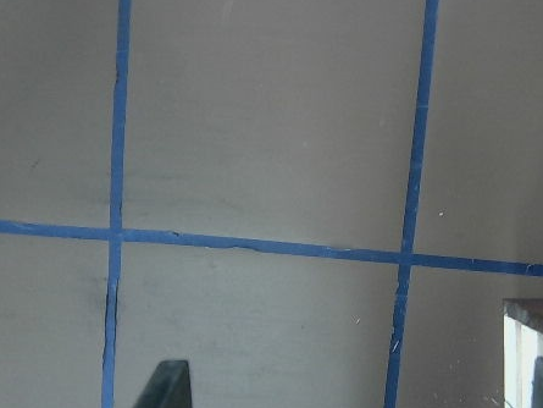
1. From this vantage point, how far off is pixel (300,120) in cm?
45.6 centimeters
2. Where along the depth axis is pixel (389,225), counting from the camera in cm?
45.3 centimeters
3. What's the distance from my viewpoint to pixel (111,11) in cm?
46.8 centimeters
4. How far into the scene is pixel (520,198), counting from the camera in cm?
43.8 centimeters
